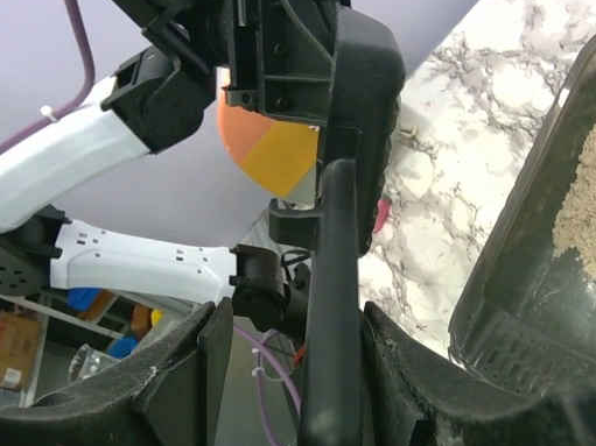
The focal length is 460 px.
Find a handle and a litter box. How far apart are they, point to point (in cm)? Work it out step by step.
Handle: at (329, 430), depth ≈ 8.8 cm
Litter box: at (537, 345), depth ≈ 34.2 cm
Gap in the image plane ≈ 17.0 cm
Depth gap = 34.2 − 8.8 = 25.4 cm
Total distance = √(gap in the image plane² + depth gap²) = √(17.0² + 25.4²) = 30.6 cm
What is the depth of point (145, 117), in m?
0.359
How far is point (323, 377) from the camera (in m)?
0.098
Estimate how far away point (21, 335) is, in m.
2.167
